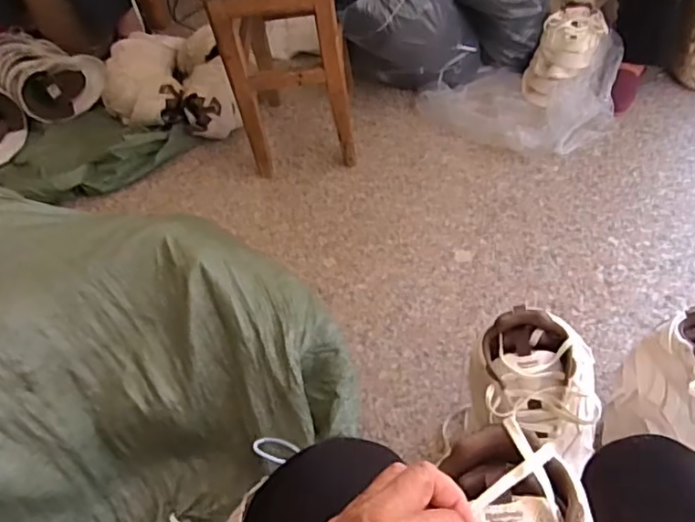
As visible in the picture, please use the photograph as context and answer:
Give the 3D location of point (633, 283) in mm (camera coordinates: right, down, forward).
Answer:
(507, 41, 989)

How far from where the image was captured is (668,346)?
67.7 cm

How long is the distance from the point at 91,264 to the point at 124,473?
293 millimetres

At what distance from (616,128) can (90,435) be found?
1.178m

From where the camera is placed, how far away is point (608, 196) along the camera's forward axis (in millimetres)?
1134

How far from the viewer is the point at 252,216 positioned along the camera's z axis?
3.990 feet

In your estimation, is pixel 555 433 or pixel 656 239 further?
pixel 656 239

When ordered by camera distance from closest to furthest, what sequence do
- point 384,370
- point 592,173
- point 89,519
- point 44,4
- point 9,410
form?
point 9,410 → point 89,519 → point 384,370 → point 592,173 → point 44,4

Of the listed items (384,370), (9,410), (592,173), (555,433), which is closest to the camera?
(555,433)

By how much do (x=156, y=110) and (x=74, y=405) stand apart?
0.785 meters

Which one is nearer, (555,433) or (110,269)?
(555,433)

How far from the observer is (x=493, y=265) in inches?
41.56

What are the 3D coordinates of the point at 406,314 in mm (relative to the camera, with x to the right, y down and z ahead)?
(105, 93, 1006)

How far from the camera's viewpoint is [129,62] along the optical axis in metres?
1.396

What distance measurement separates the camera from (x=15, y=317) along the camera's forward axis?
0.775 metres

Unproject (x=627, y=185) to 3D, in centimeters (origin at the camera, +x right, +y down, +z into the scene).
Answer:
(58.1, -15.7, 115.0)

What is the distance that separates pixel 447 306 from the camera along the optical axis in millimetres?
1008

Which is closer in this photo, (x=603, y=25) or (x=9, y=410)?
(x=9, y=410)

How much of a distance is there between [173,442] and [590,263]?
29.68 inches

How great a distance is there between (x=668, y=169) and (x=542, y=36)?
1.515 ft

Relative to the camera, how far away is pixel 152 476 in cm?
84.3

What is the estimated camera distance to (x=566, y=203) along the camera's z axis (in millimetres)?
1135

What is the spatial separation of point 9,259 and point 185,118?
2.162 feet
